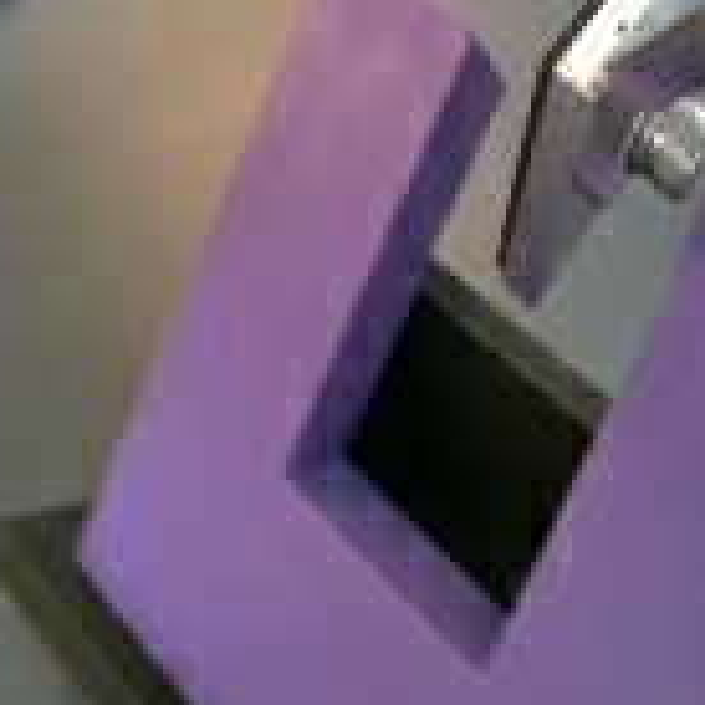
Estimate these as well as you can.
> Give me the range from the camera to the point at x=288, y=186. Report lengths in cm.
Approx. 13.7 cm
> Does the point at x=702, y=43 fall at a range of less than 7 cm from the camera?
No
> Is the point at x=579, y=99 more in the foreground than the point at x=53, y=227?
Yes
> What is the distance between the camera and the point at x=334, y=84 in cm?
Approx. 13.4 cm
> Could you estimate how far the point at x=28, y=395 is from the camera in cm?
Approx. 20.1 cm
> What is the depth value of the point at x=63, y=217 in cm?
Approx. 22.6 cm
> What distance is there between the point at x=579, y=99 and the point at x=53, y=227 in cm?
Approx. 16.4 cm
